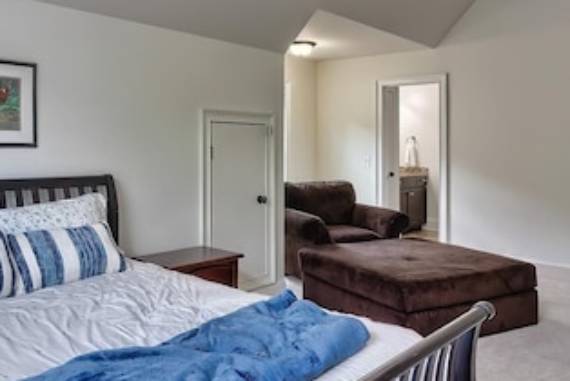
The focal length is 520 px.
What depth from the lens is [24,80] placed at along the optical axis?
308 centimetres

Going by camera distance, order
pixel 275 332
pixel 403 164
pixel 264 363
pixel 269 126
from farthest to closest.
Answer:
pixel 403 164 → pixel 269 126 → pixel 275 332 → pixel 264 363

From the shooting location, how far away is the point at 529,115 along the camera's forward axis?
534 cm

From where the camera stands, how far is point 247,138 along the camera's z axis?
14.9 feet

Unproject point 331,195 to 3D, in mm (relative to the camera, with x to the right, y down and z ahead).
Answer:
(508, 32, 5711)

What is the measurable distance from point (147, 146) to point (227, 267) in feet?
3.50

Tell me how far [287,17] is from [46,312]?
3.06 m

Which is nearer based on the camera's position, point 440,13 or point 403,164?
point 440,13

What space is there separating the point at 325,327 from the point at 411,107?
740 cm

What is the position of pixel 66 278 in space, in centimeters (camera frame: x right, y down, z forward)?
(-110, 43, 263)

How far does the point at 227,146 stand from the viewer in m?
4.38

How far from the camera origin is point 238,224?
4.51m

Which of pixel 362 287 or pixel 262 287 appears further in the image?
pixel 262 287

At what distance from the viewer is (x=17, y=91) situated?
305cm

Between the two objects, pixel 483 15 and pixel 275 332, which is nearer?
pixel 275 332

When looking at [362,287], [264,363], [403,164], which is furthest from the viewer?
[403,164]

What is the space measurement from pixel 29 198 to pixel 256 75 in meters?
2.23

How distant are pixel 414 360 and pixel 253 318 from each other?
0.71 metres

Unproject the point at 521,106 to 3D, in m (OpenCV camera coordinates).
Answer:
(2.48, -0.90, 5.39)

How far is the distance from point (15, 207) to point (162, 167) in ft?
3.84

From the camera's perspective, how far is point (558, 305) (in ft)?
14.5

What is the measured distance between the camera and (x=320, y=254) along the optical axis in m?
4.29

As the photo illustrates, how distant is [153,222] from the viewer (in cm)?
388
